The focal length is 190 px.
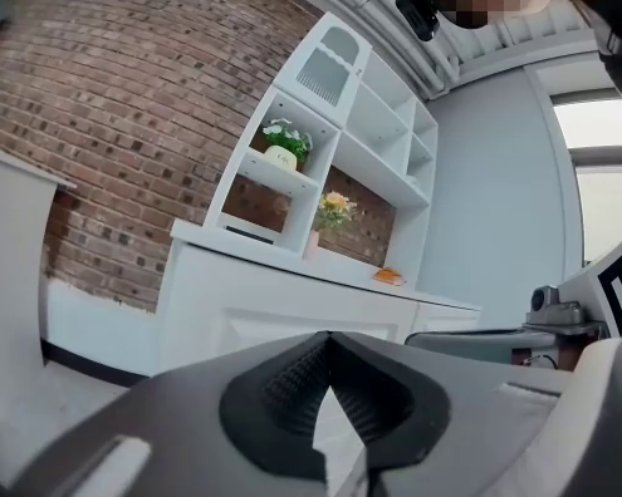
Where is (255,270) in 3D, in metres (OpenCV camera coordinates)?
(-0.054, 0.021, 0.182)

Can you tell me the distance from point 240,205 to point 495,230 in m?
1.403

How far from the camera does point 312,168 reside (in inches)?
26.91

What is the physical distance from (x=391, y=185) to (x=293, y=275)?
907 millimetres

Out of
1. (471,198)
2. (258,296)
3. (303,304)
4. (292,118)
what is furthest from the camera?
(471,198)

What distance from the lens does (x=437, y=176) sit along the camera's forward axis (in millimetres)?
1248

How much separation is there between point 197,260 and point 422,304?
1.238ft

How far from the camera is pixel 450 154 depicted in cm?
117.7

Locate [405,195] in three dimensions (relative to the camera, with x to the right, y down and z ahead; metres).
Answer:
(0.526, -0.300, 0.961)

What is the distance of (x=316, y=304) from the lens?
0.216 meters

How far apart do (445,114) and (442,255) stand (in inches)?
53.35

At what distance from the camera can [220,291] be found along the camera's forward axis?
0.168 meters

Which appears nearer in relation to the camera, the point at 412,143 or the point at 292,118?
the point at 292,118

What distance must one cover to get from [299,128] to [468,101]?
1714 mm

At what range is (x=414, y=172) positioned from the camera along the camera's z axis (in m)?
1.065

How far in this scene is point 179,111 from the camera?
604mm

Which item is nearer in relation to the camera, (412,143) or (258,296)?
(258,296)

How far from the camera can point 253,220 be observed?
80.3 centimetres

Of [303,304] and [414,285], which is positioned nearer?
[303,304]

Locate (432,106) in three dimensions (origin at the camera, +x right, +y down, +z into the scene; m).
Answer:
(1.211, -1.456, 1.403)

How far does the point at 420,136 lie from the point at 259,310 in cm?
148.8

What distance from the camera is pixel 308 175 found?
695 mm

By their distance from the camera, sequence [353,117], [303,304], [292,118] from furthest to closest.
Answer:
[353,117], [292,118], [303,304]
